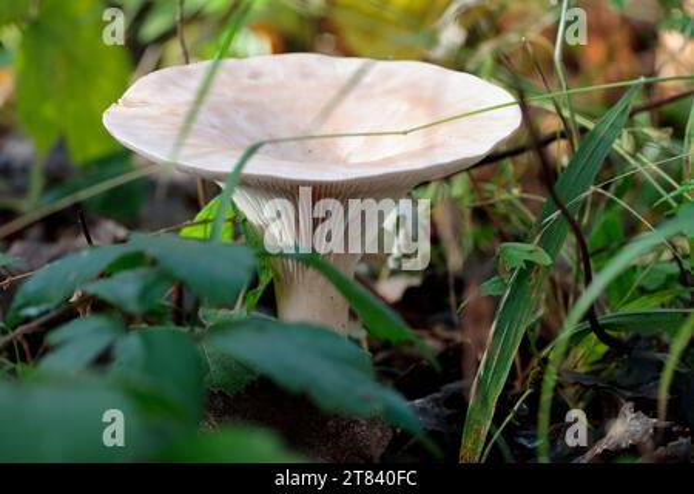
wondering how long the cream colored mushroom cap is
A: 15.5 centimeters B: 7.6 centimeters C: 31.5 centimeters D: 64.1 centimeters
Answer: A
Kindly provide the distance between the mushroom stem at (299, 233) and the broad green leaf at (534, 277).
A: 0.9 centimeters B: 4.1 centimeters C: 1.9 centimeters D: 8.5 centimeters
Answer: D
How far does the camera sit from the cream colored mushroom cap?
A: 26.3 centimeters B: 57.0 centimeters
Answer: B
